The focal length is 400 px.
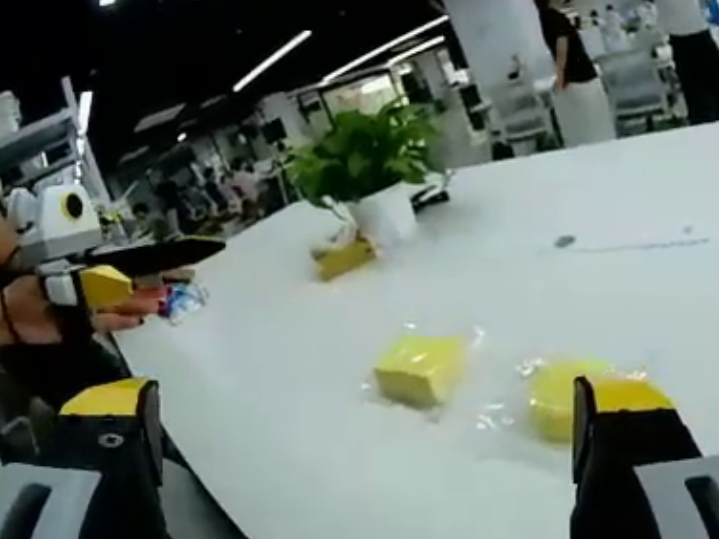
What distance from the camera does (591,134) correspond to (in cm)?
233.1

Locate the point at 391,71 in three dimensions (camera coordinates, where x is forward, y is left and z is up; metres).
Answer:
(5.073, -0.435, 2.713)

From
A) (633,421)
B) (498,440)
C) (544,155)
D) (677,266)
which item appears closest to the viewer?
(633,421)

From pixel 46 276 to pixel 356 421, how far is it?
350 millimetres

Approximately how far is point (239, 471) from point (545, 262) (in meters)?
0.515

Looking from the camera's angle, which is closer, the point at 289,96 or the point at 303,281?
the point at 303,281

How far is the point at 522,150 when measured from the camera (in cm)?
349.4

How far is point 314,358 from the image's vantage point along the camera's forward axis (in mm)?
614

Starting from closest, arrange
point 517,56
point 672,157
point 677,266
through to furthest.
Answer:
point 677,266 < point 672,157 < point 517,56

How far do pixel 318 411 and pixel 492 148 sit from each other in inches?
151.47

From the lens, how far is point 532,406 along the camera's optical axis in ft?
1.044

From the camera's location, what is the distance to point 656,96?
224.9cm

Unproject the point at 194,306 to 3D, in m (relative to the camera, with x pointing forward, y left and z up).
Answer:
(1.096, 0.474, -0.119)

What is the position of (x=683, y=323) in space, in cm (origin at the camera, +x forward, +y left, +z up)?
(32.3, -33.8, -7.3)

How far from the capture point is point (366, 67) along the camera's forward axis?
512.1 cm

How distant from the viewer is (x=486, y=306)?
546 mm

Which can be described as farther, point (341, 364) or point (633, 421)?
point (341, 364)

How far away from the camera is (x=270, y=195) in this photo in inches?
222.78

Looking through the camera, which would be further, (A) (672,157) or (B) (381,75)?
(B) (381,75)

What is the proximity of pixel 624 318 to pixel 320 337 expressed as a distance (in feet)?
1.518

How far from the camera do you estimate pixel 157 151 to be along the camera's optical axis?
17.926 feet

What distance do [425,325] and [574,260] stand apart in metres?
0.242

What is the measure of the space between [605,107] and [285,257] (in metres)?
2.379
